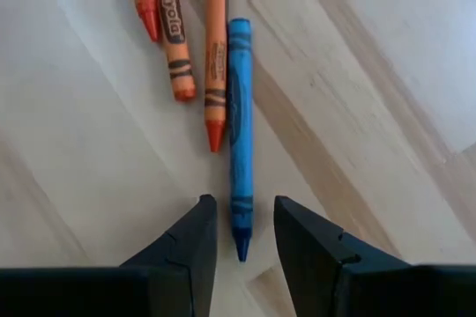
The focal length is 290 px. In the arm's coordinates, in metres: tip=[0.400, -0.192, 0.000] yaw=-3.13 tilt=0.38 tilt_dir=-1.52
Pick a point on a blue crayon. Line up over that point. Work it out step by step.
Blue crayon: pixel (237, 132)
Going straight down, the gripper lands at: (250, 206)
Error right in the picture ≈ -0.005 m
Error up in the picture ≈ 0.027 m
Picture right, in the arm's axes = (cos(yaw), sin(yaw)) = (cos(-3.13), sin(-3.13)) = (-1.000, -0.012)
Picture up, in the arm's axes = (-sin(yaw), cos(yaw)) = (0.012, -1.000)
Move = error right · picture right + error up · picture up = -0.005 · (-1.000, -0.012) + 0.027 · (0.012, -1.000) = (0.005, -0.027) m
New position = tip + move = (0.400, -0.192) + (0.005, -0.027) = (0.405, -0.219) m
Distance to move = √(0.005² + (-0.027)²) = 0.027 m
Lined up to begin with (within 0.02 m)? 0.027 ≥ 0.02, so no
